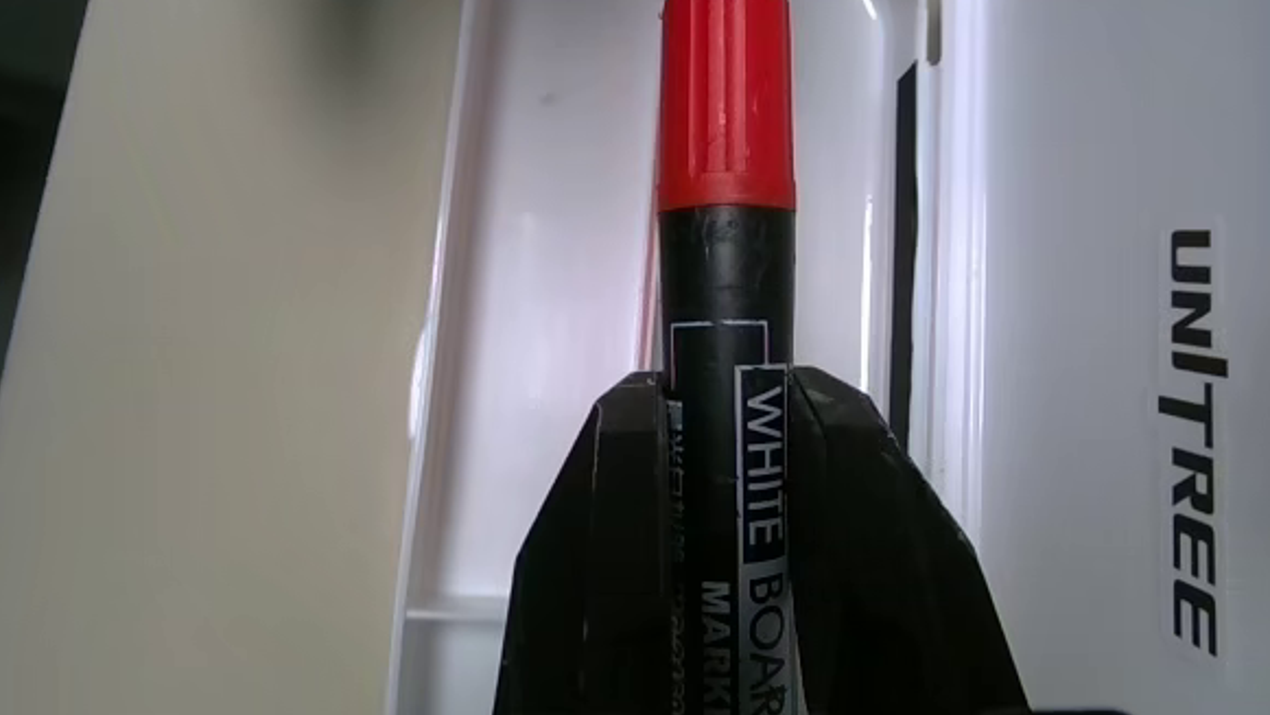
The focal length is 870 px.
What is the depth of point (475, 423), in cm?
15.4
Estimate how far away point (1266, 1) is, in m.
0.11
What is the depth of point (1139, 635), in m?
0.12
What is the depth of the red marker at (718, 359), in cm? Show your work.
True size ~ 1.6 cm
Opposite edges: (666, 359), (790, 359)
Apparent size = 790 - 666 = 124 px
Distance from the camera = focal length * true size / apparent size = 870 * 1.6 / 124 = 11.2 cm
